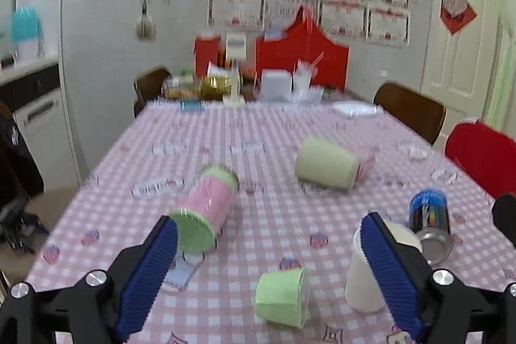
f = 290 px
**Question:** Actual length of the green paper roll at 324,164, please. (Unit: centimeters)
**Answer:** Roughly 10.8 cm.

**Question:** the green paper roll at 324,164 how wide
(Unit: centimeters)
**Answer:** That'd be about 7.6 cm.

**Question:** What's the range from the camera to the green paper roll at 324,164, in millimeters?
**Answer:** It's roughly 493 mm from the lens.

